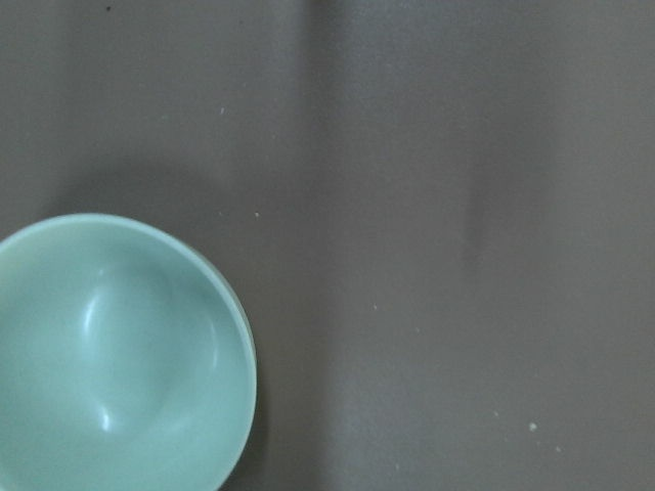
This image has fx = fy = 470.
Q: Please tell me the depth of pixel (212, 373) as seen from the camera.
A: Approx. 244 mm.
Q: Estimate how far from the lens pixel (66, 322) is.
A: Approx. 245 mm.
Q: Camera distance of pixel (531, 35)?
A: Approx. 230 mm.
Q: Does pixel (168, 85) lie beyond 500 mm of the camera? Yes or no?
A: No.
Q: Find the distance between pixel (200, 76) and the camera.
A: Approx. 241 mm.
Q: How far is pixel (168, 85) to pixel (531, 35)?
A: Approx. 183 mm.
Q: depth of pixel (580, 120)
A: Approx. 231 mm.
Q: distance camera pixel (60, 370)
A: Approx. 245 mm.
